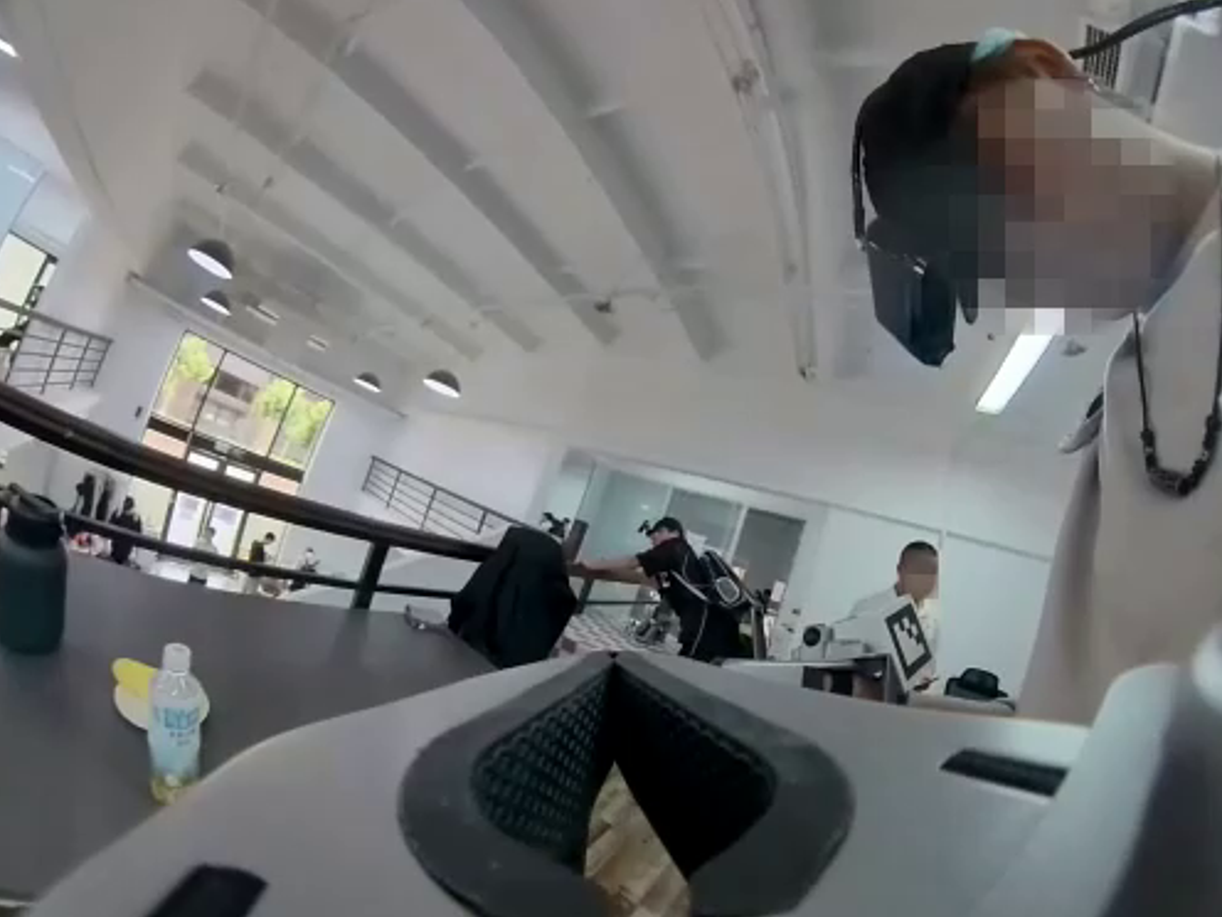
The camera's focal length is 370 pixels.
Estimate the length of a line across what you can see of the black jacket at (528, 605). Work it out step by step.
Physical size: about 32.0 cm
Opposite edges: (478, 566), (560, 630)
Size in pixels = sqrt((560 - 478)^2 + (630 - 566)^2) = 104 px
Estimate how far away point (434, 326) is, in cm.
512.2
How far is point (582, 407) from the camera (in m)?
4.517
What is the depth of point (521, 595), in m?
1.054
